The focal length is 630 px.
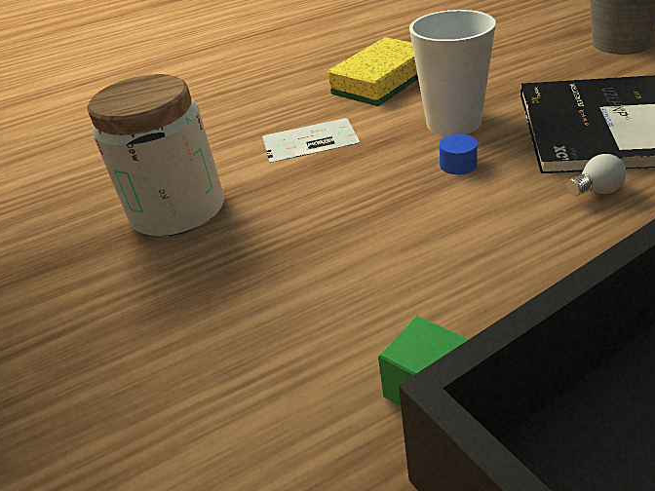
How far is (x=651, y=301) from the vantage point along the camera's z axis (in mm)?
347

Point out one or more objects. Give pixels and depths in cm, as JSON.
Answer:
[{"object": "bulb", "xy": [598, 176], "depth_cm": 45.7}, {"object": "book", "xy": [654, 120], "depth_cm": 52.7}, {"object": "cup", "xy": [453, 67], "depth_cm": 52.6}, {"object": "cylinder", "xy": [458, 154], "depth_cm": 51.2}]

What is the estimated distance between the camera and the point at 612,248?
31.6cm

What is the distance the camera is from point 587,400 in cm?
33.1

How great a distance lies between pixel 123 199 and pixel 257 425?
228 mm

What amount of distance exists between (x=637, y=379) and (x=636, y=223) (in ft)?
0.489

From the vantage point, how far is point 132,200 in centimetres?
48.8

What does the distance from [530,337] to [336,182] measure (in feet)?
0.935

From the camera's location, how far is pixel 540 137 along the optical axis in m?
0.529

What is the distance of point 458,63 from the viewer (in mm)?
523

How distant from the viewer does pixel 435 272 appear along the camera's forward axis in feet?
1.421

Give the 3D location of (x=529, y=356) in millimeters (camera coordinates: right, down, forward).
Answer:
(96, 53, 295)

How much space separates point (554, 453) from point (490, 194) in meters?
0.237

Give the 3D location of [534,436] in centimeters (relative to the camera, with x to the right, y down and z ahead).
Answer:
(10.7, 9.9, 31.9)

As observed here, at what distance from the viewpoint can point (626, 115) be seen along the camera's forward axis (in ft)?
1.769

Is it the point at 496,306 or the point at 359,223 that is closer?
the point at 496,306
